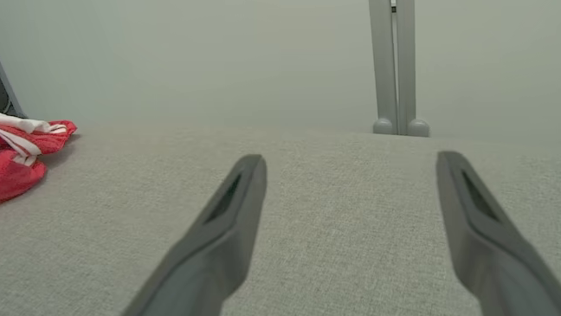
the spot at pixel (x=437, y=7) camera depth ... 0.65m.
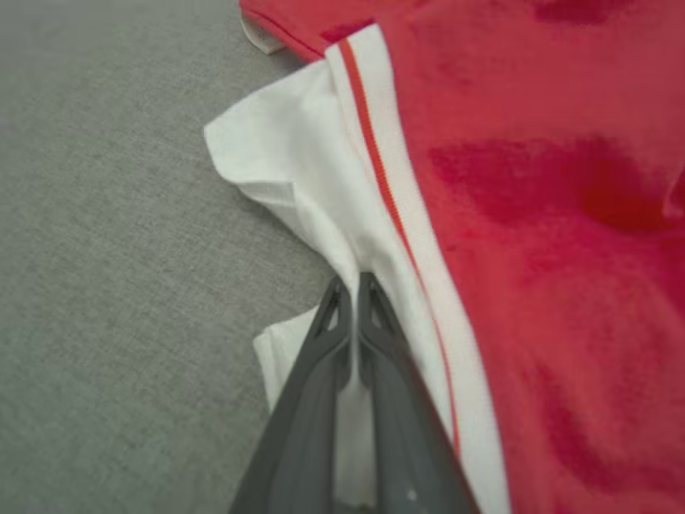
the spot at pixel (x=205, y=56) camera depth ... 0.17m.
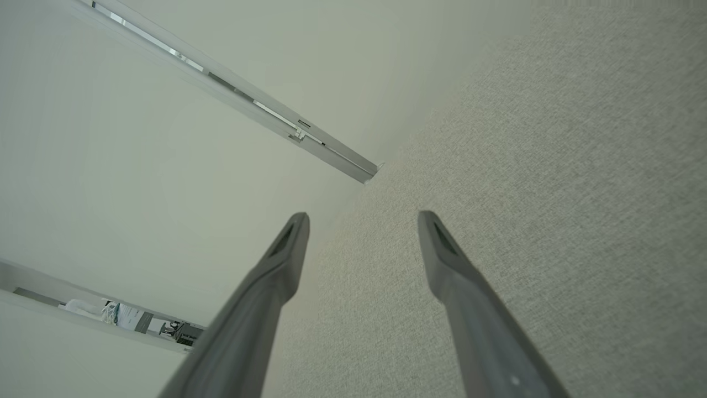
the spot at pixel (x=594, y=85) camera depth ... 0.19m.
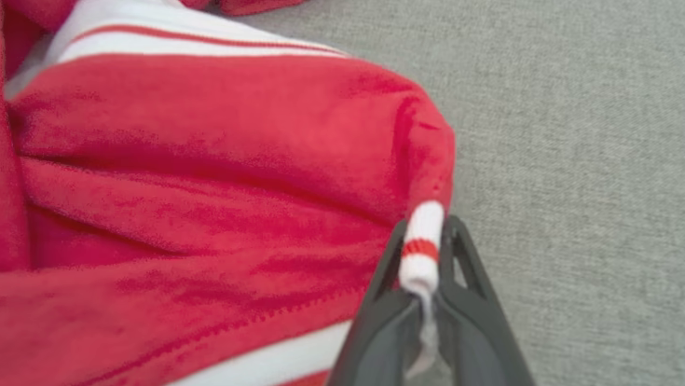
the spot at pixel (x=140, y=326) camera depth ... 0.11m.
